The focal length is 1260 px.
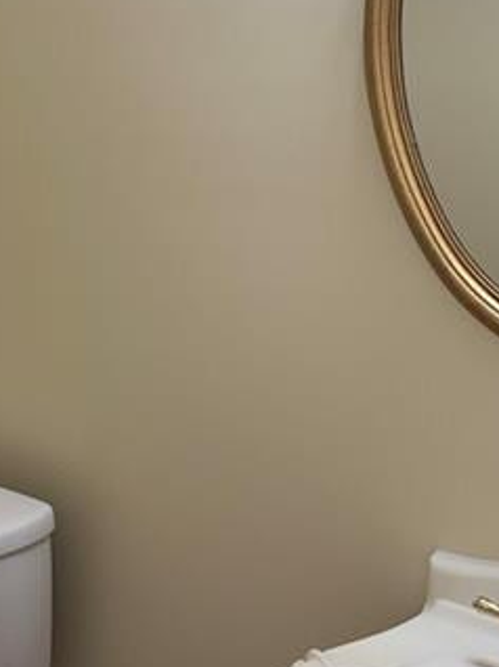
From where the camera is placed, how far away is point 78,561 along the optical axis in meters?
2.01

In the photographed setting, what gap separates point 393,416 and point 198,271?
1.14ft

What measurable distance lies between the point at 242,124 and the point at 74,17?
351 mm

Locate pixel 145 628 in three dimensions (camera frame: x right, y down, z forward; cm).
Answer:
(-16, 43, 194)

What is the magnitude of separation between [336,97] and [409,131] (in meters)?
0.12

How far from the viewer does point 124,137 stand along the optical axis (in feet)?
5.86

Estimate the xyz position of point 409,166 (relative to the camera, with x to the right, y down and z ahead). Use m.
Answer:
(0.19, -0.20, 1.47)

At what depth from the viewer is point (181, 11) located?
1.67 meters

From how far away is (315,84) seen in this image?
156cm

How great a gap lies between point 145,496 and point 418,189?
2.22 feet

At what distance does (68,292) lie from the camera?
1915mm

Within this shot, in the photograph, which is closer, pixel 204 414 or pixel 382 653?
pixel 382 653

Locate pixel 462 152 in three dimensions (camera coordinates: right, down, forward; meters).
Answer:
(0.25, -0.21, 1.44)

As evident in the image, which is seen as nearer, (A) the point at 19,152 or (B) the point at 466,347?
(B) the point at 466,347

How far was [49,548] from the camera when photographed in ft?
6.42

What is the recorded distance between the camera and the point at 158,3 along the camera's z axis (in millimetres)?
1699

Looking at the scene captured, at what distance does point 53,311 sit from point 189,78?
46 centimetres

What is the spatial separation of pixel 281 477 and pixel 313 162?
0.43 m

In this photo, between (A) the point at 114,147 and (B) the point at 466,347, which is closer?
(B) the point at 466,347

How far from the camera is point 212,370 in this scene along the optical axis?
1752 mm

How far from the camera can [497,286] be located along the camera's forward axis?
144 cm
